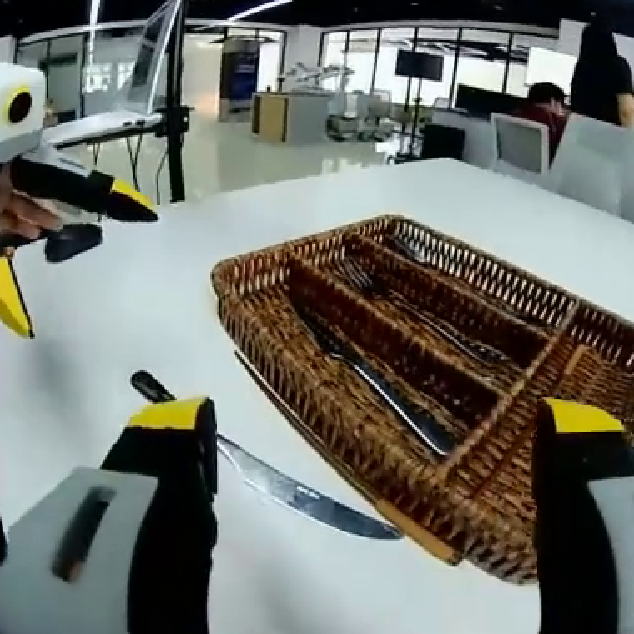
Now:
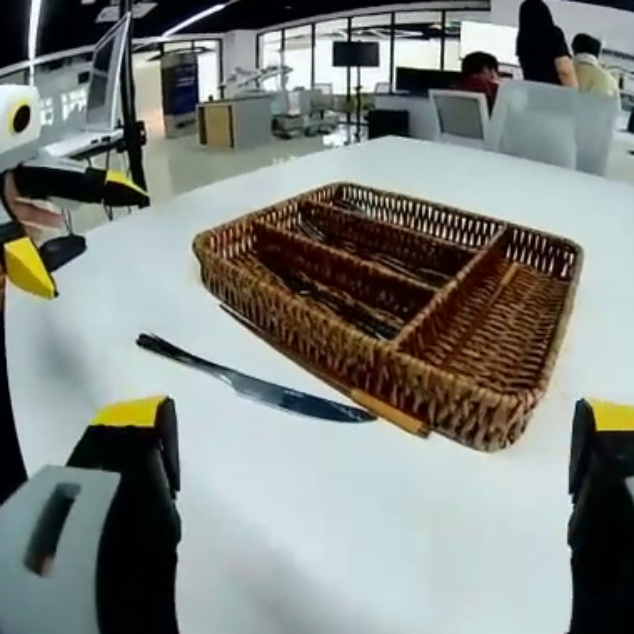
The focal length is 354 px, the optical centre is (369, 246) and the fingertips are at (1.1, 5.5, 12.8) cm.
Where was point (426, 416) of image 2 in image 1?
[461, 545]
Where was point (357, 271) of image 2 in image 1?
[406, 346]
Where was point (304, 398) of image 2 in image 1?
[320, 499]
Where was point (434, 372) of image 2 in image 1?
[488, 520]
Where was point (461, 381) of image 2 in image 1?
[517, 532]
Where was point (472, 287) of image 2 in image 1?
[535, 377]
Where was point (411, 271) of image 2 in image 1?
[466, 344]
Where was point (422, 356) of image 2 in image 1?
[470, 475]
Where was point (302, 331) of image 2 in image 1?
[329, 421]
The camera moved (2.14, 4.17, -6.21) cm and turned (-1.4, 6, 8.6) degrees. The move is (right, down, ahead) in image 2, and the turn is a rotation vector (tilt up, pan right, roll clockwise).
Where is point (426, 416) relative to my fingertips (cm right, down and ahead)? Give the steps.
Same point in image 1: (461, 545)
Lens distortion: too large to triangulate
Depth by eye ≈ 20.5 cm
Right of the camera ≈ 3.6 cm
Down from the camera ≈ 10.8 cm
Offset = (right, down, depth) - fingertips = (3.6, 10.8, 20.5) - (1.1, 5.5, 12.8) = (2.5, 5.3, 7.7) cm
If I closed now, would that point be between the fingertips? no
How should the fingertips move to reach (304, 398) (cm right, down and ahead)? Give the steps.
Same point in image 1: (320, 499)
Lens distortion: too large to triangulate
Depth by eye ≈ 23.2 cm
Right of the camera ≈ -4.6 cm
Down from the camera ≈ 10.7 cm
Offset = (right, down, depth) - fingertips = (-4.6, 10.7, 23.2) - (1.1, 5.5, 12.8) = (-5.7, 5.2, 10.4) cm
If I closed now, would that point be between the fingertips? no
